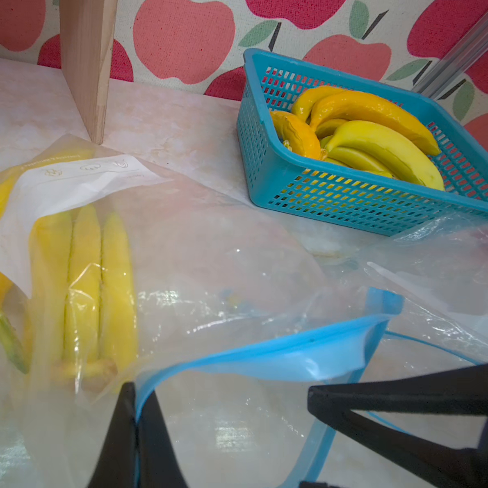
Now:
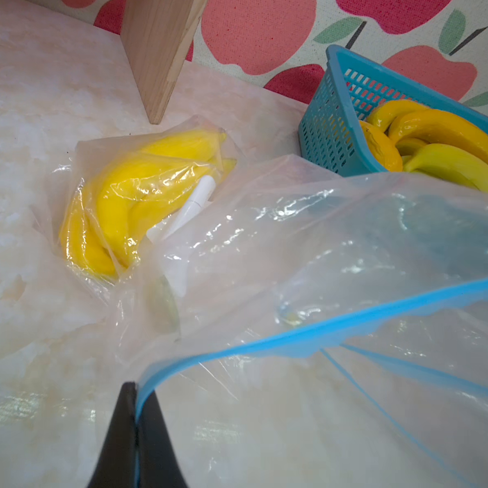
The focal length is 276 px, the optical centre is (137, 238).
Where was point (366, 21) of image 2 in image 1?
[281, 22]
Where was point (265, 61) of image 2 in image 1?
[200, 70]
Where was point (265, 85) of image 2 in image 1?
[205, 91]
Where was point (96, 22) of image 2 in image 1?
[39, 61]
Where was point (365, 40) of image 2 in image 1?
[284, 38]
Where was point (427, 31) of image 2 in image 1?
[337, 22]
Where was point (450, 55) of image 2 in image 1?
[363, 39]
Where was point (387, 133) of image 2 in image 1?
[309, 118]
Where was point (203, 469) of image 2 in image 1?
hidden
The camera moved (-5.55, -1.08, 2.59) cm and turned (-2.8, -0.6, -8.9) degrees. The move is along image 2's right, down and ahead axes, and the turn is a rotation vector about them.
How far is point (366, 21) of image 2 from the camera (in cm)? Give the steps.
Same point in image 1: (281, 22)
Lens distortion: small, but non-square pixels can throw off triangulation
Estimated depth ≈ 45.1 cm
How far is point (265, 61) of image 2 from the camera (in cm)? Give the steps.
Same point in image 1: (200, 70)
Lens distortion: small, but non-square pixels can throw off triangulation
Estimated depth ≈ 50.7 cm
